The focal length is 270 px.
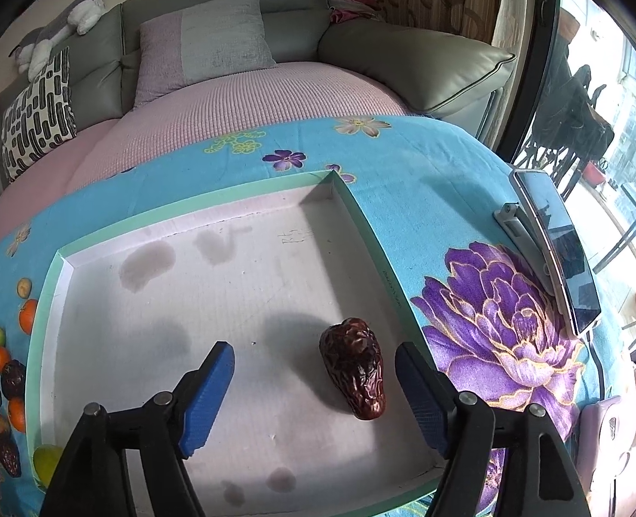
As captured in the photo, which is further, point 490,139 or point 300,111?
point 490,139

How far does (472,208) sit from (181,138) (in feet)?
1.379

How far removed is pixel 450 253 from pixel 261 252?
0.150m

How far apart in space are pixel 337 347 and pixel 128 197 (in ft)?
0.987

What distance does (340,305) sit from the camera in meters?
0.169

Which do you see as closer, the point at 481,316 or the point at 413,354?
the point at 413,354

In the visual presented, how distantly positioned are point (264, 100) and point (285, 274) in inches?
14.61

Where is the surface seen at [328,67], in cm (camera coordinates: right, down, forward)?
(3.1, -50.7, 56.2)

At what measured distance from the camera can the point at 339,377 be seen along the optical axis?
120 mm

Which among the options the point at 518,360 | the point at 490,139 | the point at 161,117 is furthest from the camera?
the point at 490,139

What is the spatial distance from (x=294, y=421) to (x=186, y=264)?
0.142 m

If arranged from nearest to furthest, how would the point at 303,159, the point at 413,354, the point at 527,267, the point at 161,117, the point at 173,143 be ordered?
the point at 413,354
the point at 527,267
the point at 303,159
the point at 173,143
the point at 161,117

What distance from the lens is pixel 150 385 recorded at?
0.434ft

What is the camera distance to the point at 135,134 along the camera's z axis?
1.240ft

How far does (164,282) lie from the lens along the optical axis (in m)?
0.181

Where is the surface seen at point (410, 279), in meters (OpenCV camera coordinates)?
(0.067, 0.014, 0.181)

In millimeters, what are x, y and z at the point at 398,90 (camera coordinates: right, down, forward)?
(166, -349, 444)

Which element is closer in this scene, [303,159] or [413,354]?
[413,354]

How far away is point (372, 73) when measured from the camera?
1.640 feet

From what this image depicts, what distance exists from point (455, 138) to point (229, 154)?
1.052 ft

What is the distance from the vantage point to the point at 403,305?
0.143 meters

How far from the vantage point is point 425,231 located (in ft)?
0.687

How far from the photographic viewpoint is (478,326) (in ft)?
0.513
